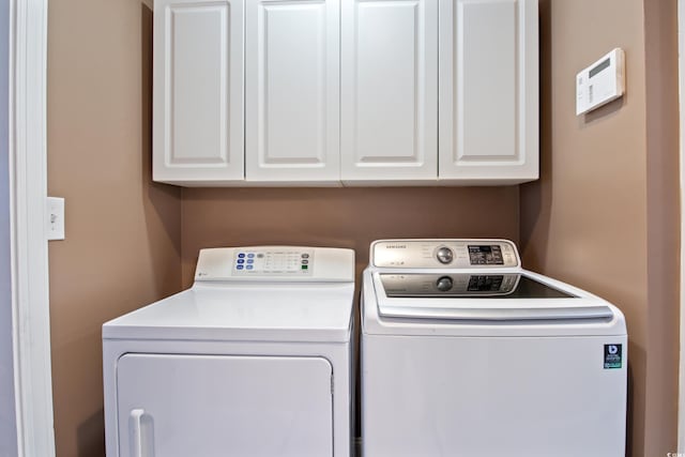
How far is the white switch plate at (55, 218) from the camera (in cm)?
98.4
